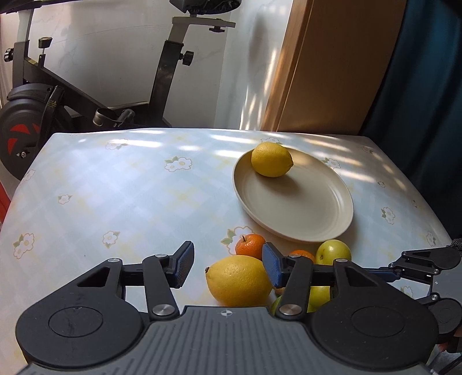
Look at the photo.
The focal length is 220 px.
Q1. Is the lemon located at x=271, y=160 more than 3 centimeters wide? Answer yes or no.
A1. Yes

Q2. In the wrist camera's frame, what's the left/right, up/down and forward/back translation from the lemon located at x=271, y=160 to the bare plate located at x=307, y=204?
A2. 5.7 centimeters to the right, 6.6 centimeters down, 0.5 centimeters forward

